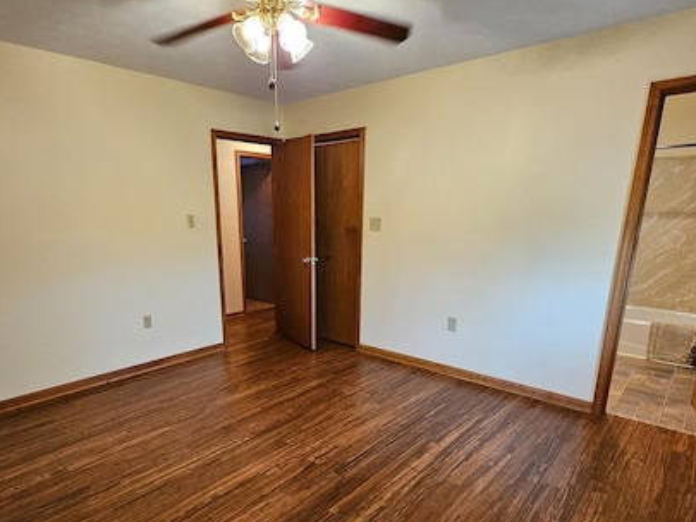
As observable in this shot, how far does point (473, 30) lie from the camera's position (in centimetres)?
261

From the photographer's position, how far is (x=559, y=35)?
2726 millimetres

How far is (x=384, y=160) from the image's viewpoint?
12.0 ft

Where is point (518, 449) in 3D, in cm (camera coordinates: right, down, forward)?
(97, 110, 231)

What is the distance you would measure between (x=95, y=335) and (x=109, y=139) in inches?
57.6

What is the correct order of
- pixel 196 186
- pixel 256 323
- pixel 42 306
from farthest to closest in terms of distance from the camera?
pixel 256 323
pixel 196 186
pixel 42 306

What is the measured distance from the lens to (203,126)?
3660 mm

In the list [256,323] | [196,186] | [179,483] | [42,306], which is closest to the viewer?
[179,483]

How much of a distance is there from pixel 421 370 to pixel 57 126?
10.7 feet

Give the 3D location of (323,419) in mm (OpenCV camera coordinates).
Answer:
(-167, 1054, 2579)

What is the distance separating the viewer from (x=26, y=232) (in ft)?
8.78

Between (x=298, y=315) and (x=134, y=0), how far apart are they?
9.06 feet

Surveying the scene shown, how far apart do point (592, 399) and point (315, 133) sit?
3186 mm

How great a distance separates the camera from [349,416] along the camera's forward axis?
2.64m

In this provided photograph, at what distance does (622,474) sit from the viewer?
2.09 meters

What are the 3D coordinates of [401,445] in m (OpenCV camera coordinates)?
(0.30, 1.09, 2.30)

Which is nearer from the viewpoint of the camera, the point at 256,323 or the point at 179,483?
the point at 179,483

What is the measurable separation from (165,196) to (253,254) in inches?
107

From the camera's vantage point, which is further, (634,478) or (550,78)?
(550,78)

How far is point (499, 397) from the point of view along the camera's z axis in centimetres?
298

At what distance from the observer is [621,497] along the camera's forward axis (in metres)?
1.91

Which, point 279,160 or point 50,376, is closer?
point 50,376

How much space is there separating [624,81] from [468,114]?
36.2 inches
